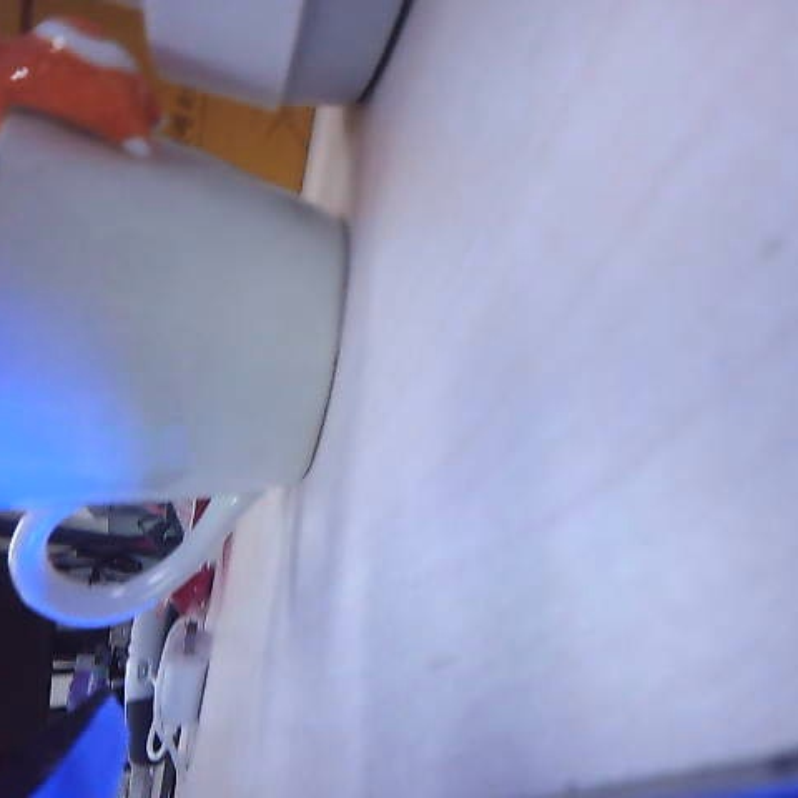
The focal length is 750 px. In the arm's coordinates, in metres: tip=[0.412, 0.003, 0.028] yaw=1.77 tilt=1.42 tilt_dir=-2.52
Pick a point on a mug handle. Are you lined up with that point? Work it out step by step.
Mug handle: at (80, 605)
Going straight down, the gripper lands at: (401, 690)
Offset right in the image ≈ -0.134 m
Offset up in the image ≈ 0.042 m
Image right, in the arm's axes = (cos(yaw), sin(yaw)) = (cos(1.77), sin(1.77)) = (-0.198, 0.980)
Image up, in the arm's axes = (-sin(yaw), cos(yaw)) = (-0.980, -0.198)
Move = offset right × image right + offset up × image up = -0.134 × (-0.198, 0.980) + 0.042 × (-0.980, -0.198) = (-0.015, -0.140) m
Target = tip + move = (0.412, 0.003) + (-0.015, -0.140) = (0.397, -0.137) m
Distance to move = √((-0.015)² + (-0.140)²) = 0.141 m
Lined up (within 0.02 m)? 0.141 ≥ 0.02, so no
